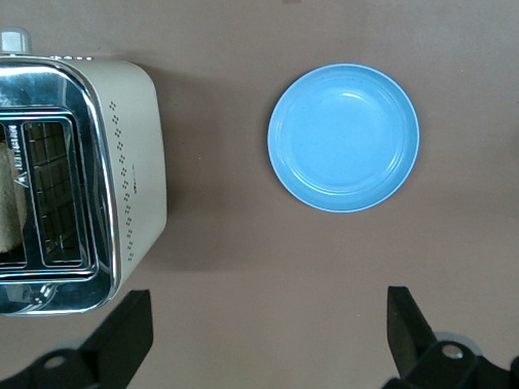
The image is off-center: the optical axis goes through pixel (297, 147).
Prompt: What are the camera-frame x, y, z coordinates of the toaster, in cm? The axes are x forward, y right, z up.
Response: 35.1, -19.4, 2.2

